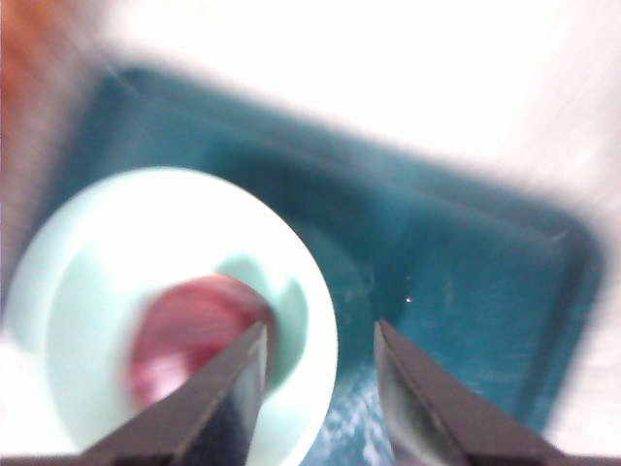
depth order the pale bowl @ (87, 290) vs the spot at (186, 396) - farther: The pale bowl @ (87, 290).
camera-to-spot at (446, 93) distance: 20 centimetres.
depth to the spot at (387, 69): 21 centimetres.
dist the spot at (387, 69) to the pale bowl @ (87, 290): 16 centimetres.
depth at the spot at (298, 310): 17 centimetres.
